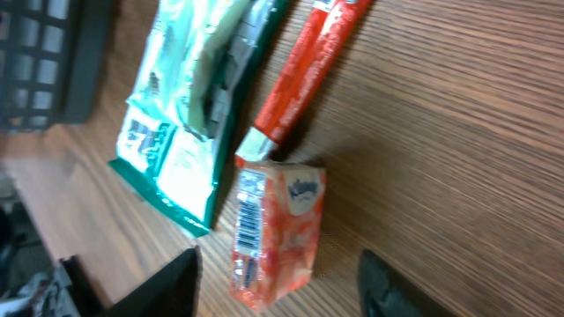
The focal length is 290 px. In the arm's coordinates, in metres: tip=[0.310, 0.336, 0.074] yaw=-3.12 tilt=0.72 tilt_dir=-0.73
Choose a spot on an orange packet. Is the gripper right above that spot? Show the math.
Orange packet: pixel (280, 194)
Where the gripper would land: (358, 222)
Error right in the image ≈ -0.023 m
Error up in the image ≈ 0.019 m
Image right, in the arm's axes = (cos(yaw), sin(yaw)) = (cos(-3.12), sin(-3.12)) = (-1.000, -0.022)
Image up, in the arm's axes = (-sin(yaw), cos(yaw)) = (0.022, -1.000)
Move = error right · image right + error up · image up = -0.023 · (-1.000, -0.022) + 0.019 · (0.022, -1.000) = (0.023, -0.018) m
Goal = tip + move = (0.310, 0.336) + (0.023, -0.018) = (0.333, 0.318) m
Distance to move = √(0.023² + (-0.018)²) = 0.029 m
Lined up (within 0.02 m)? 0.029 ≥ 0.02, so no
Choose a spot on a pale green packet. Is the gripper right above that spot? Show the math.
Pale green packet: pixel (174, 180)
Where the gripper would land: (358, 222)
Error right in the image ≈ -0.155 m
Error up in the image ≈ 0.020 m
Image right, in the arm's axes = (cos(yaw), sin(yaw)) = (cos(-3.12), sin(-3.12)) = (-1.000, -0.022)
Image up, in the arm's axes = (-sin(yaw), cos(yaw)) = (0.022, -1.000)
Move = error right · image right + error up · image up = -0.155 · (-1.000, -0.022) + 0.020 · (0.022, -1.000) = (0.155, -0.017) m
Goal = tip + move = (0.310, 0.336) + (0.155, -0.017) = (0.465, 0.319) m
Distance to move = √(0.155² + (-0.017)²) = 0.156 m
Lined up (within 0.02 m)? 0.156 ≥ 0.02, so no
